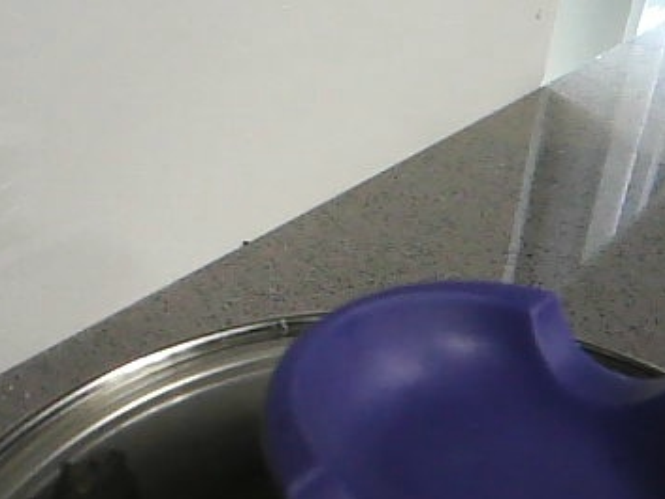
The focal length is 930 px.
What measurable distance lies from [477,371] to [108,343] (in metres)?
0.319

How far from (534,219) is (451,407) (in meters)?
0.439

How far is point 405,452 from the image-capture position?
113 mm

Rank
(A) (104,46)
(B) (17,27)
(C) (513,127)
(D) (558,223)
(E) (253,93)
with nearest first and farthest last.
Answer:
(B) (17,27), (A) (104,46), (E) (253,93), (D) (558,223), (C) (513,127)

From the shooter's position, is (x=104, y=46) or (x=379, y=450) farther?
(x=104, y=46)

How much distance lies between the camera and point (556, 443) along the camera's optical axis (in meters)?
0.115

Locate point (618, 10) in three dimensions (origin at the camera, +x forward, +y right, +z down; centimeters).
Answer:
(148.2, 46.6, -39.0)

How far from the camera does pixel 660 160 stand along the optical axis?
24.76 inches

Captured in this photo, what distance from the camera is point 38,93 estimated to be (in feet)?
1.164

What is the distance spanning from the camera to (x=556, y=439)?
115 millimetres

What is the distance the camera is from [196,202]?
1.472 ft

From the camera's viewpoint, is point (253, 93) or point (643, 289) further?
point (643, 289)

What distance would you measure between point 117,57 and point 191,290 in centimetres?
12.5

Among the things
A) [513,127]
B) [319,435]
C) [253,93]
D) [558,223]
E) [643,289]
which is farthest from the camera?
[513,127]

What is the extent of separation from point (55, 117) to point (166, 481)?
0.226 m

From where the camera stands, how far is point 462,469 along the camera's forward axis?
11.1 cm

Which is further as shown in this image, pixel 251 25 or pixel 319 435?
pixel 251 25

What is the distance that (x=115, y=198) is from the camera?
0.407 m

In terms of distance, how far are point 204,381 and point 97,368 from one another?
24.1 cm

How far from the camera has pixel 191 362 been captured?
0.583ft

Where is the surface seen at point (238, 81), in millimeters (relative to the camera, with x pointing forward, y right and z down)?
(437, -43, -77)

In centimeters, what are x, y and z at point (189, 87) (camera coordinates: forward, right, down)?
(41.3, -6.1, -7.0)

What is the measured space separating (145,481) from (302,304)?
28.5 cm
